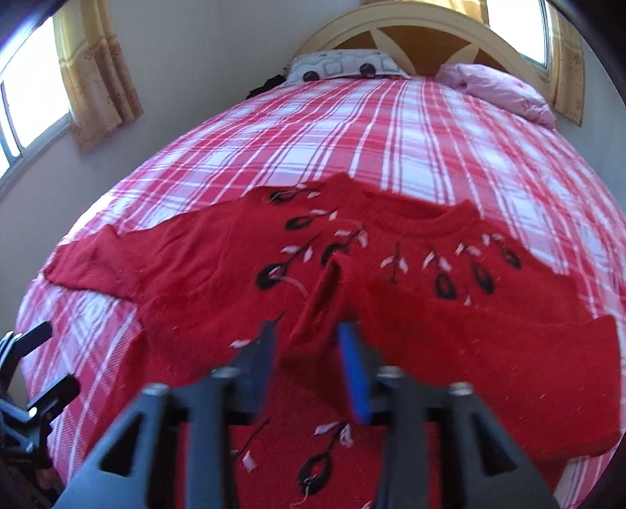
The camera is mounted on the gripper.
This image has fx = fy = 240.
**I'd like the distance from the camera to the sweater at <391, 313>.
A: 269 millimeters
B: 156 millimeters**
B

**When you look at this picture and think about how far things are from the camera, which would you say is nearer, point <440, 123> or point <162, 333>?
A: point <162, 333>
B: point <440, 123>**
A

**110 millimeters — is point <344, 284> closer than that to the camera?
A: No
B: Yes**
A

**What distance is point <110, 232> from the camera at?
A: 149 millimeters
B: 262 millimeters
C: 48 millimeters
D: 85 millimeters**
B

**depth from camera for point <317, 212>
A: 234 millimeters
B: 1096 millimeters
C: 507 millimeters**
A

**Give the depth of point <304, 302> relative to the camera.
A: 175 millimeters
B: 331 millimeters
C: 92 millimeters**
A

